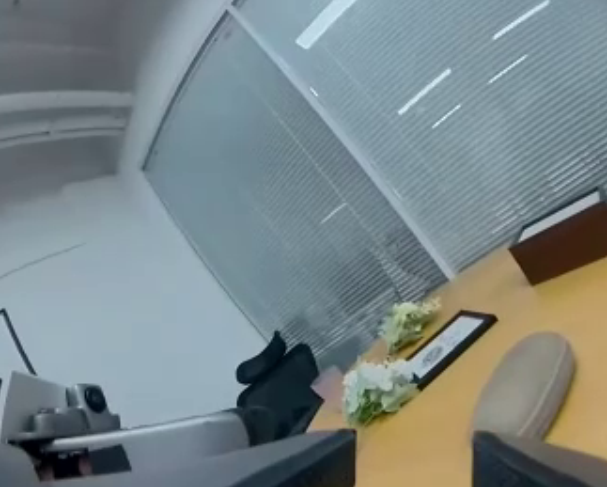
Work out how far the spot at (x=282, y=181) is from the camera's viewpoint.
approx. 132.6 centimetres
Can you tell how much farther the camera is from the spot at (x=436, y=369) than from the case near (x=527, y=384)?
approx. 24.1 centimetres
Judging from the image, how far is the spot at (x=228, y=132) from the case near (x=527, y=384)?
approx. 153.8 centimetres
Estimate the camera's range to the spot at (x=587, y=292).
approx. 26.9 centimetres
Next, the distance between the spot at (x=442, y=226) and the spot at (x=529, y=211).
approx. 31.8 centimetres
